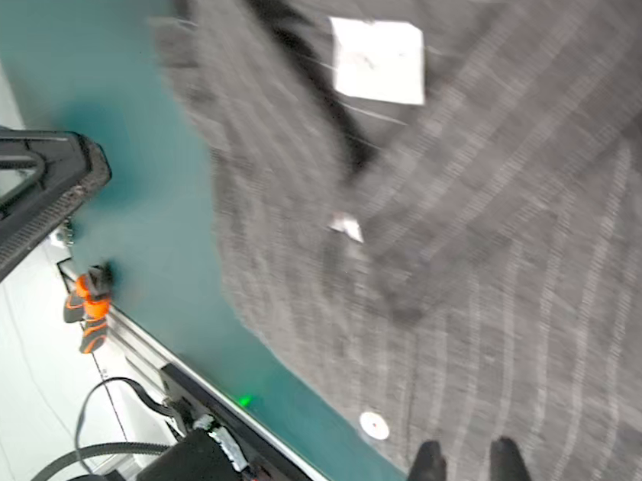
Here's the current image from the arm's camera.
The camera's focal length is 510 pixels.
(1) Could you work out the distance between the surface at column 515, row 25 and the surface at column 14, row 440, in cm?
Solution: It's about 74.7 centimetres.
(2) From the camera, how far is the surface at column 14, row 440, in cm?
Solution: 70.9 centimetres from the camera.
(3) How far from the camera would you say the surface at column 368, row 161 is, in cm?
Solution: Depth: 16.9 centimetres.
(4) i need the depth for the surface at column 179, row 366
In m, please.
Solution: About 0.518 metres from the camera.
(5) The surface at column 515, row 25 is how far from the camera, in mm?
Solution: The surface at column 515, row 25 sits about 111 millimetres away.
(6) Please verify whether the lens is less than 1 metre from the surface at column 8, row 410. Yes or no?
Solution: Yes
